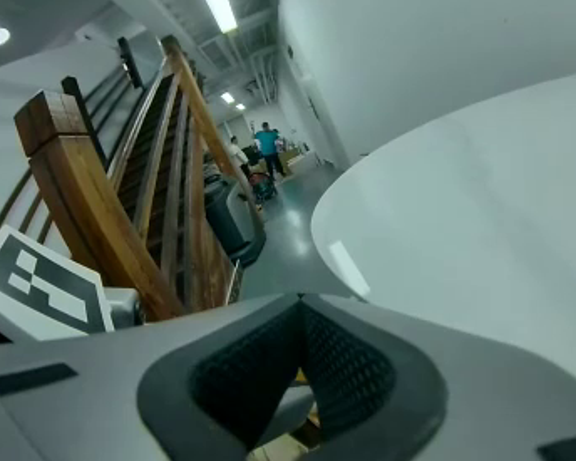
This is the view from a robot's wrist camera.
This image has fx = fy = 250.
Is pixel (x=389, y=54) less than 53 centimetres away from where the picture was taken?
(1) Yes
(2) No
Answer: 2
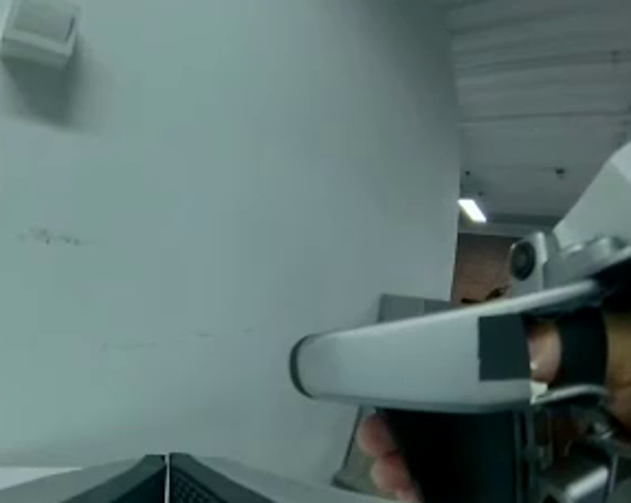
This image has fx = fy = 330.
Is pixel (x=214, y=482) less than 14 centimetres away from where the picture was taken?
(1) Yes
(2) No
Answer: 1
